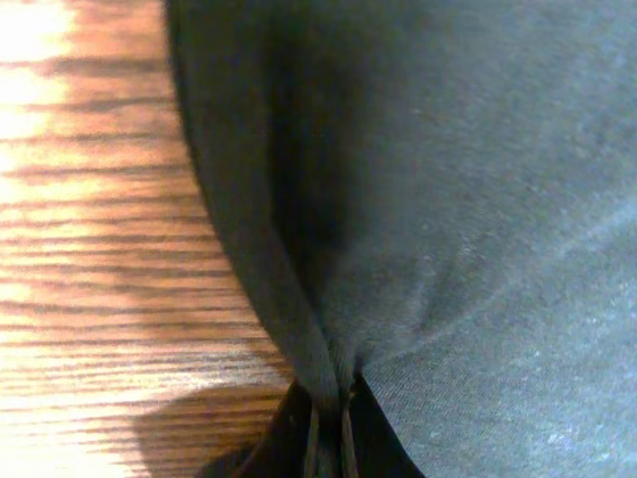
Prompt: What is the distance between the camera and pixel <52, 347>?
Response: 8.6 centimeters

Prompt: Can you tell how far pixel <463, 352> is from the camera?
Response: 8.9 centimeters

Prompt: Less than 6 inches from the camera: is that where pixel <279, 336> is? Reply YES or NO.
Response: YES

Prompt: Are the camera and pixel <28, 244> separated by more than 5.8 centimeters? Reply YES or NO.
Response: YES

